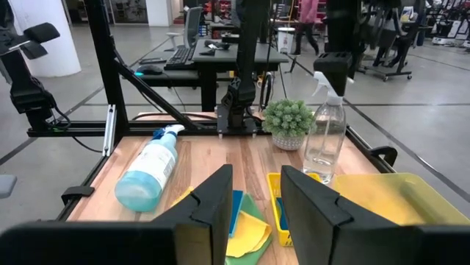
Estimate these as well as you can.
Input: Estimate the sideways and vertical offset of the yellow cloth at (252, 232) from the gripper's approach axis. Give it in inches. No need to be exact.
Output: The in-plane displacement from the gripper axis to the yellow cloth at (252, 232) amounts to 1 in to the right and 11 in down.
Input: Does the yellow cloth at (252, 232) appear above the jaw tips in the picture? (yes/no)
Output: No.
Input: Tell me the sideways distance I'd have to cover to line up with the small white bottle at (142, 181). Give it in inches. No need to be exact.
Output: Roughly 7 in to the left for the small white bottle at (142, 181).
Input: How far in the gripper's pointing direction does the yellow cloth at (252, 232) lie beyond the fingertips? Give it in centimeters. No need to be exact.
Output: Around 25 cm forward.
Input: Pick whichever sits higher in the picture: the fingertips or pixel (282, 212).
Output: In the picture, the fingertips appear higher than pixel (282, 212).
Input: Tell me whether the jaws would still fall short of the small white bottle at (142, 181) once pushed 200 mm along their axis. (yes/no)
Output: yes
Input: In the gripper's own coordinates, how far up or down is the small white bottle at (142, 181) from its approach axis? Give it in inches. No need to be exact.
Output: The up/down offset of the small white bottle at (142, 181) from the tool axis, in the gripper frame, is 8 in down.
